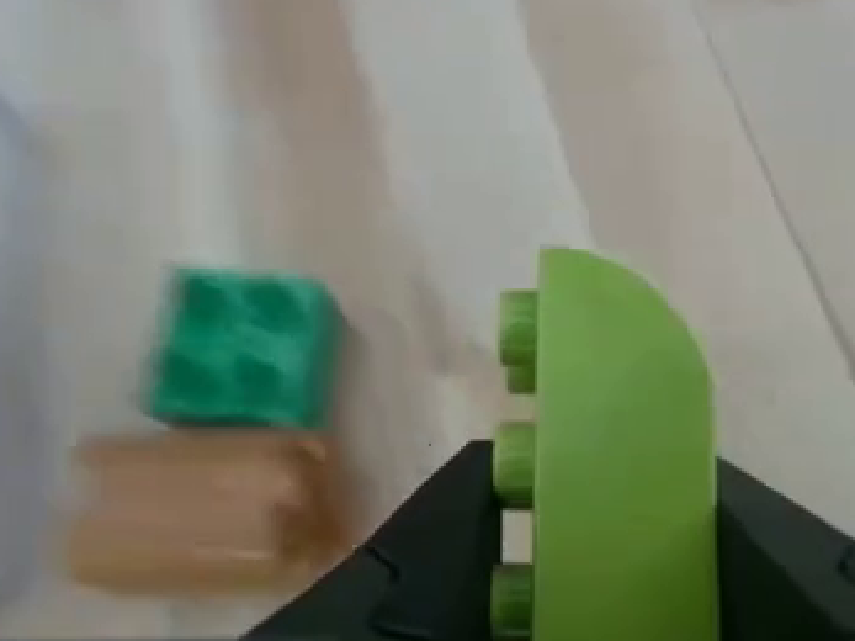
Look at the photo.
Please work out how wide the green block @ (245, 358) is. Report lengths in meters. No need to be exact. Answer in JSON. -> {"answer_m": 0.03}
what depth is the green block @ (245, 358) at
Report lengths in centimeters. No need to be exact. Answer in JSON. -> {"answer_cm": 16}
